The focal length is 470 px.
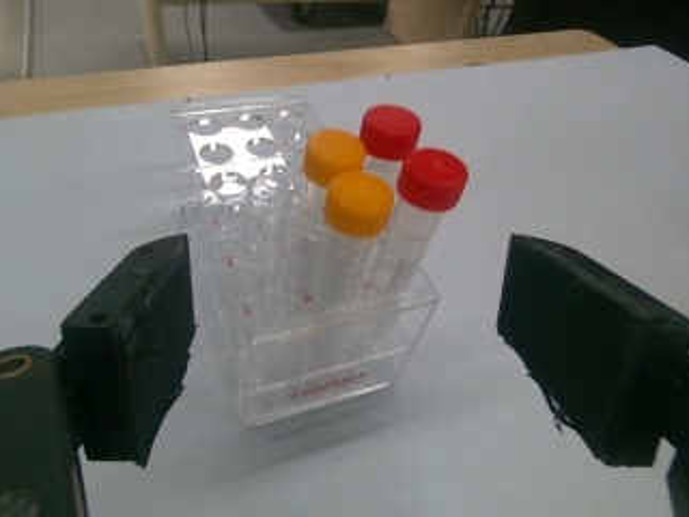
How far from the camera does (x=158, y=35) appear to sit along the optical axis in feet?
4.82

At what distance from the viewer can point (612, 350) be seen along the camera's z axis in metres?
0.07

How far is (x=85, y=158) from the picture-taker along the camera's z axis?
0.32m

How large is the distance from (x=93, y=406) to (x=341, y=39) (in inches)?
91.45

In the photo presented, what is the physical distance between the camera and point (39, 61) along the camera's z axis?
1.67 meters

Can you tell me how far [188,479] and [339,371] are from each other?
0.08 metres

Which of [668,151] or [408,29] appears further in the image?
[408,29]

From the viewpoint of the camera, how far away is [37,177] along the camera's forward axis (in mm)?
296

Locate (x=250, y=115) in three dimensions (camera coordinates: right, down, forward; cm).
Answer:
(-5.2, -8.0, 25.7)

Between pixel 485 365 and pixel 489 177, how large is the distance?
0.572ft

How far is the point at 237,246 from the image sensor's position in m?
0.19

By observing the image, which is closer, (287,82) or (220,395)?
(220,395)

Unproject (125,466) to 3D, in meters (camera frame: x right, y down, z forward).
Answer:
(-0.092, 0.088, 0.188)

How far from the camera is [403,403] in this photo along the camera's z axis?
233mm

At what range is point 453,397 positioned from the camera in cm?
24.1

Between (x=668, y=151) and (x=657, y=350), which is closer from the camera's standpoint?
(x=657, y=350)

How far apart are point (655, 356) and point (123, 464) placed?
7.67 inches
